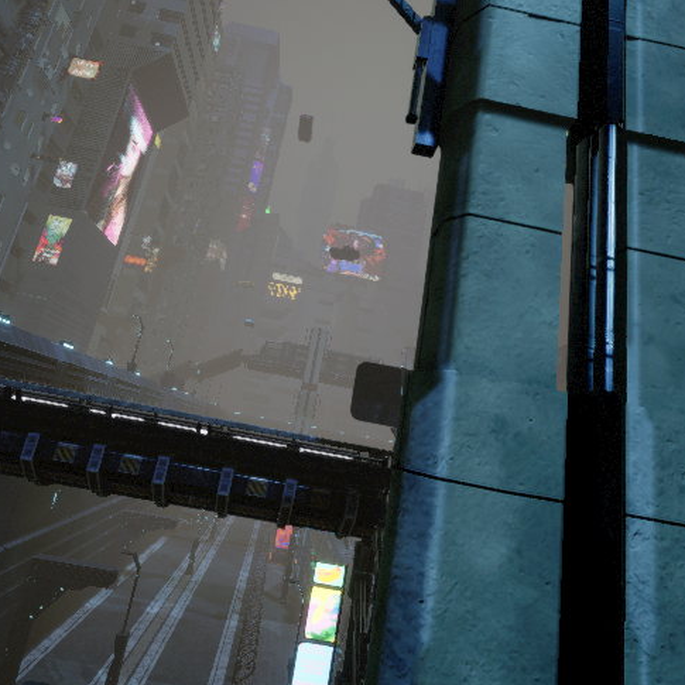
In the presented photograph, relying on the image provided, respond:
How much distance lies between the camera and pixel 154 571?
35796 millimetres

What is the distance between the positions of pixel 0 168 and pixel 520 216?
37.4 m

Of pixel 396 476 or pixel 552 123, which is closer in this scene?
pixel 396 476

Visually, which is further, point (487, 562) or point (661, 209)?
point (661, 209)

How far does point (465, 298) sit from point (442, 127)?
161 centimetres

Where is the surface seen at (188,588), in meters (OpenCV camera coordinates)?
(-11.36, 17.90, 33.83)

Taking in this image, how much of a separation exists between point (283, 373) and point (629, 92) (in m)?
64.1

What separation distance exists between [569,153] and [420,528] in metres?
3.54

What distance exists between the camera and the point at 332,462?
964cm

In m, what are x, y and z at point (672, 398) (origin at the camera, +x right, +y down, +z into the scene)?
(2.14, 0.36, 3.07)

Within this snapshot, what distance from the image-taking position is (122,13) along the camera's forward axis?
137 ft

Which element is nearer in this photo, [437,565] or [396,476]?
[437,565]

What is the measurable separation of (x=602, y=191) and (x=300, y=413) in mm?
60685

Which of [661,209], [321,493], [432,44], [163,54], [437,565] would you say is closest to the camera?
[437,565]

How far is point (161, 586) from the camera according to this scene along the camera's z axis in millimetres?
33035

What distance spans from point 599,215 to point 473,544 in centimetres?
232

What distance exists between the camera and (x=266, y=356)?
2539 inches

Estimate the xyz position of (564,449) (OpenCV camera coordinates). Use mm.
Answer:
(1341, 642, 2861)

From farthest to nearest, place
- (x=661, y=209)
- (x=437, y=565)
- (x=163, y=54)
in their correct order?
(x=163, y=54), (x=661, y=209), (x=437, y=565)

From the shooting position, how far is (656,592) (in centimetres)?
277

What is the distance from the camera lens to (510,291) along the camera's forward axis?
307 cm

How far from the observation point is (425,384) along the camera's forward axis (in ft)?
9.75

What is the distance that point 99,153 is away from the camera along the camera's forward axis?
38752mm
